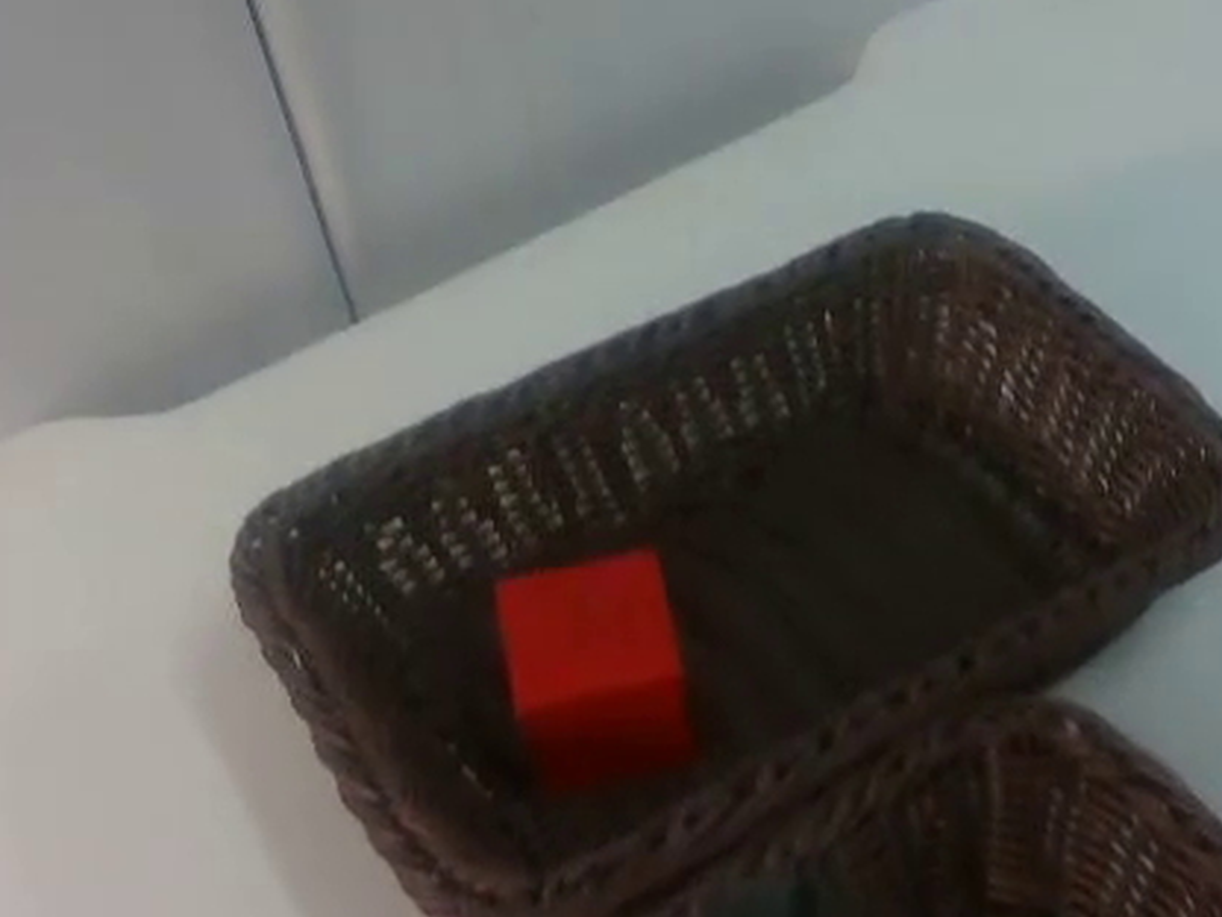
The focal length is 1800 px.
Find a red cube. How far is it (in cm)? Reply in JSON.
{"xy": [591, 639], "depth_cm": 52.9}
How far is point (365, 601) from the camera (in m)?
0.586
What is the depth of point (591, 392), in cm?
60.9
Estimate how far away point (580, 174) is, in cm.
80.9
